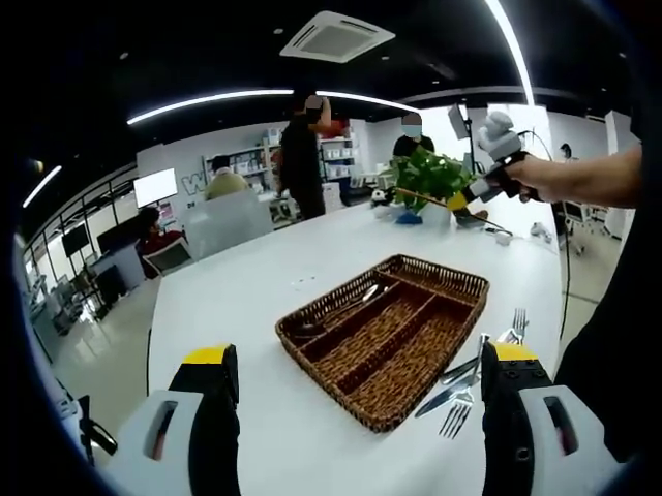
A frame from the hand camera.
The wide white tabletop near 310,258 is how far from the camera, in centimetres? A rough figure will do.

72 cm

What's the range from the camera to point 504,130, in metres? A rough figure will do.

0.22 m

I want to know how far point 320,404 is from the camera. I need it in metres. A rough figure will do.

0.25 m

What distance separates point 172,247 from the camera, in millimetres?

1337 mm

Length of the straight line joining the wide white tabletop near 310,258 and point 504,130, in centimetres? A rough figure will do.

64 cm

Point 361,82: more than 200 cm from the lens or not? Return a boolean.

true

